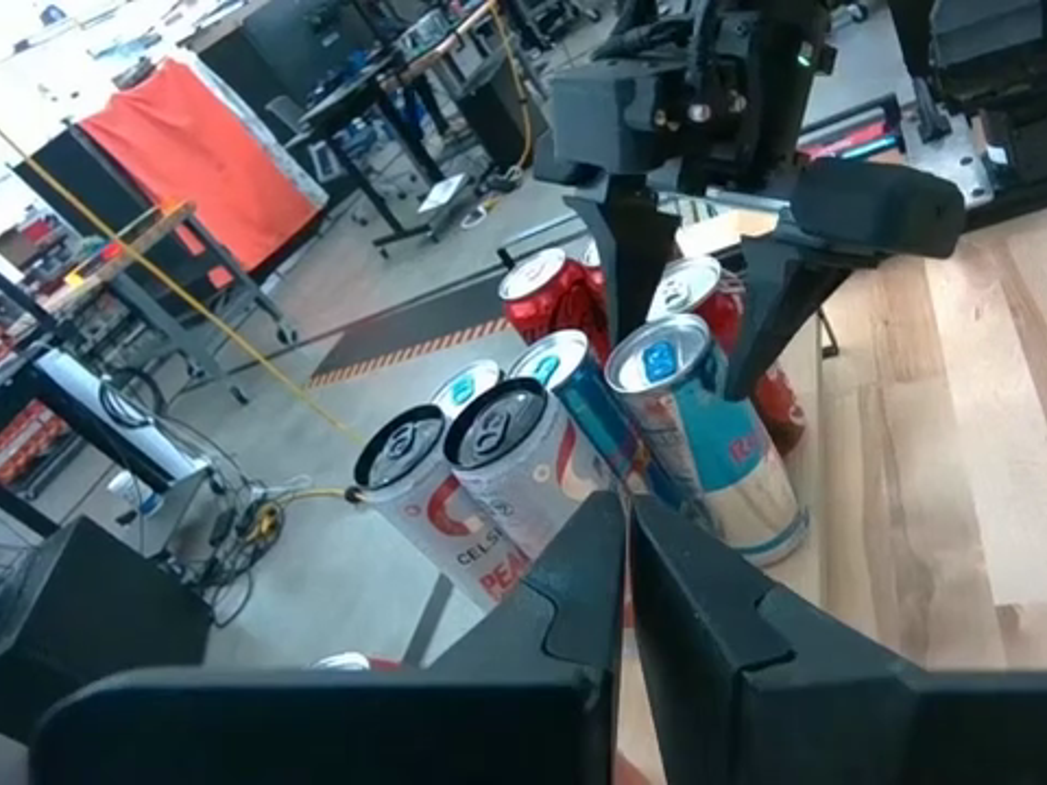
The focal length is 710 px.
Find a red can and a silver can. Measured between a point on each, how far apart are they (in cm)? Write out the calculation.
Red can: pixel (701, 291), depth ≈ 36.2 cm
Silver can: pixel (526, 461), depth ≈ 29.2 cm
Difference in the image plane ≈ 11.8 cm
Depth difference = 36.2 - 29.2 = 7.0 cm
Distance = √(difference in the image plane² + depth difference²) = √(11.8² + 7.0²) = 13.7 cm
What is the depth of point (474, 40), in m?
4.672
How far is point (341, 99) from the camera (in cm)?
388.6
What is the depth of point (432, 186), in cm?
467.6
